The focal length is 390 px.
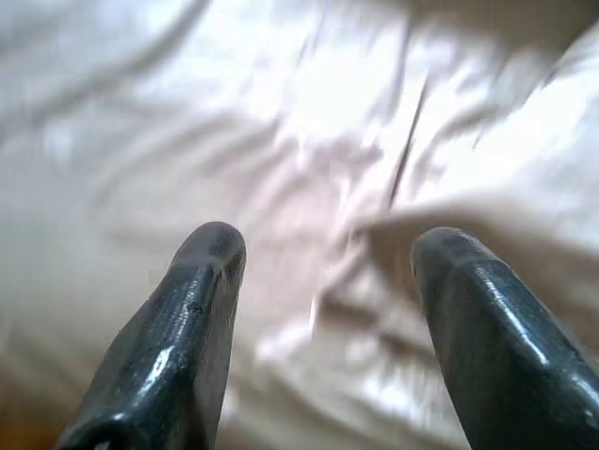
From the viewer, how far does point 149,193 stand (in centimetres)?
36.4

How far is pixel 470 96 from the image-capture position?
0.485 m

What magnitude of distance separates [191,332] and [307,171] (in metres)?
0.345

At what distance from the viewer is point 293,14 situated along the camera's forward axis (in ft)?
1.682

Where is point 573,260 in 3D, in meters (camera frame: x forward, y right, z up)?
(0.265, 0.193, -0.025)

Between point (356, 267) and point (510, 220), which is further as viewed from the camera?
point (356, 267)

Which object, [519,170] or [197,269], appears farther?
[519,170]

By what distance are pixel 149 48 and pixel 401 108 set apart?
12.12 inches

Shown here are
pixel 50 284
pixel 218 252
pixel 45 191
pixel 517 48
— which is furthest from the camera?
pixel 517 48

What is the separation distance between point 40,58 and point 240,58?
0.719ft

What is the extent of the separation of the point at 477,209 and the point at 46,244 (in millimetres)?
359

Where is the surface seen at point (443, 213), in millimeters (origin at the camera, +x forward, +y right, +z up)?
(303, 115, 9)

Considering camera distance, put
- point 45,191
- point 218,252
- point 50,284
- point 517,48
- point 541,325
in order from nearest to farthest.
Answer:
point 541,325 < point 218,252 < point 50,284 < point 45,191 < point 517,48

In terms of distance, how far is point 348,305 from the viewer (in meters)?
0.338

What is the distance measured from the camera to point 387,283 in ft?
1.143

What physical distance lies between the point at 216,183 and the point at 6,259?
0.616 feet

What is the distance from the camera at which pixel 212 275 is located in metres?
0.072

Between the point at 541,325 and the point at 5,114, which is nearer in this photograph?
the point at 541,325

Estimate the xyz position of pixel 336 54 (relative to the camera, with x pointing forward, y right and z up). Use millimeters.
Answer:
(489, 48, 219)

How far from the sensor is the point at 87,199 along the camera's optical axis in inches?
13.90

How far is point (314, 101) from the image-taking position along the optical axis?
17.46 inches

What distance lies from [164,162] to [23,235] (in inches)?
5.37

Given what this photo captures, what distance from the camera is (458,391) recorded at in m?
0.079
